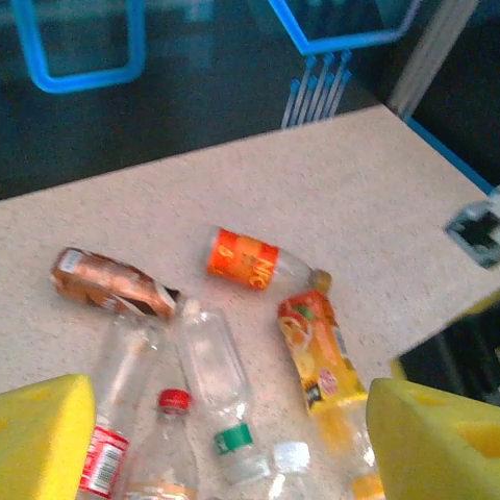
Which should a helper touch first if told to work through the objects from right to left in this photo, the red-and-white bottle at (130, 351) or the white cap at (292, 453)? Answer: The white cap.
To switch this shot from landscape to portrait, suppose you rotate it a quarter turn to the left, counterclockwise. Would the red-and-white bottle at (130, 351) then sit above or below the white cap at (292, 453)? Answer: Below.
